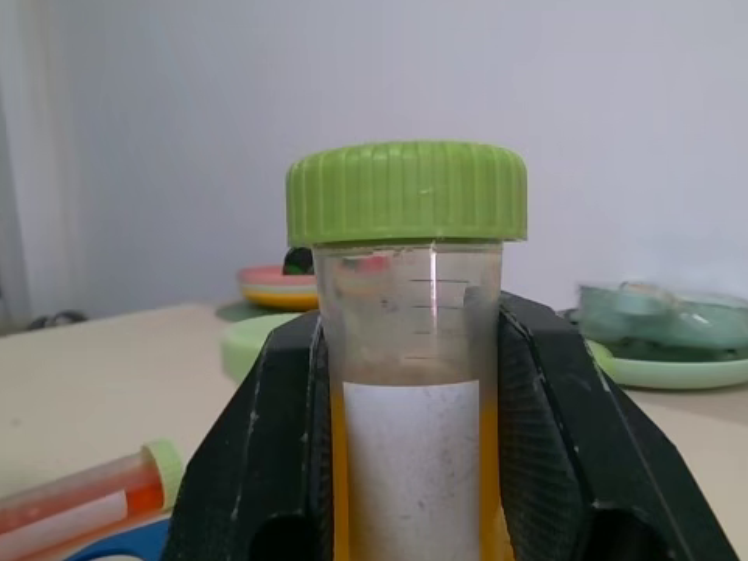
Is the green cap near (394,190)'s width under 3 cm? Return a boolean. true
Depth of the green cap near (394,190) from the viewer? 7.2 cm
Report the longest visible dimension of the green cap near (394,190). 3.2 cm
